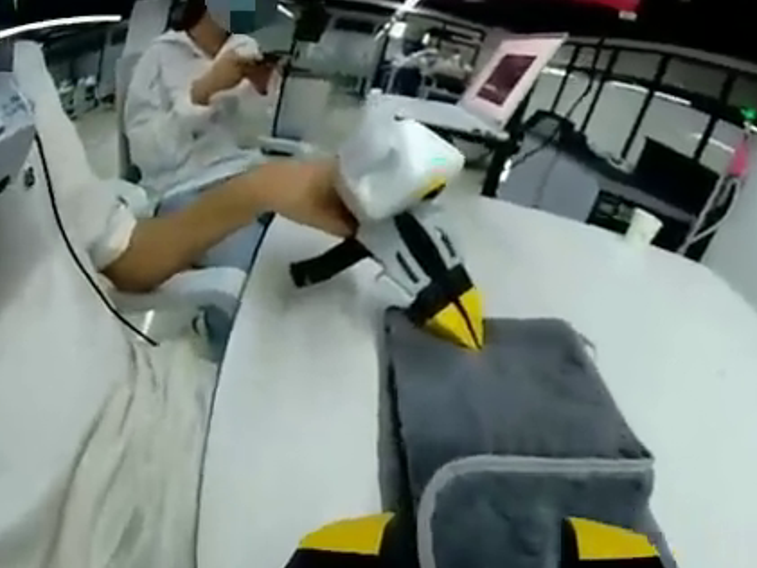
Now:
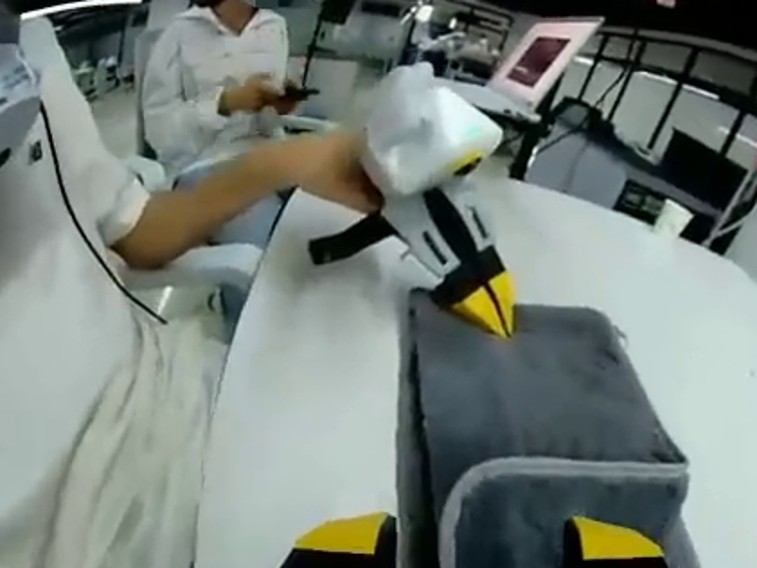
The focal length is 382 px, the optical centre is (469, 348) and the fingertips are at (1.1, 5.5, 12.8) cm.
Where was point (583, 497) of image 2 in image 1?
[550, 491]
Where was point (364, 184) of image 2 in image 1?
[340, 210]
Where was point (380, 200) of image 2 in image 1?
[355, 225]
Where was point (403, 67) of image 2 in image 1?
[375, 92]
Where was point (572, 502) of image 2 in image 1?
[540, 496]
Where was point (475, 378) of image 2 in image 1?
[448, 387]
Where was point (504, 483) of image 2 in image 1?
[473, 479]
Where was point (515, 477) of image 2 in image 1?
[483, 473]
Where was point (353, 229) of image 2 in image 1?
[331, 252]
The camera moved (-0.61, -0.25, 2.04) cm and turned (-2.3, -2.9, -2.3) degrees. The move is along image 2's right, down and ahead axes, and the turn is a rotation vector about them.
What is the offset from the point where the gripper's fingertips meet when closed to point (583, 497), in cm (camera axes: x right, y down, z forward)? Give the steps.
Same point in image 1: (550, 491)
Lens distortion: too large to triangulate
Depth by eye ≈ 17.0 cm
Right of the camera ≈ 5.5 cm
Down from the camera ≈ 7.2 cm
From the fingertips = (right, down, depth) - fingertips = (5.5, 7.2, 17.0) - (1.1, 5.5, 12.8) = (4.4, 1.7, 4.2) cm
Is that point where the fingertips would close? no
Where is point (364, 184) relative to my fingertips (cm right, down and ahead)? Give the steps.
Same point in image 1: (340, 210)
Lens distortion: too large to triangulate
Depth by eye ≈ 24.7 cm
Right of the camera ≈ -7.6 cm
Down from the camera ≈ -11.7 cm
From the fingertips = (right, down, depth) - fingertips = (-7.6, -11.7, 24.7) - (1.1, 5.5, 12.8) = (-8.7, -17.2, 11.9) cm
Is that point where the fingertips would close? no
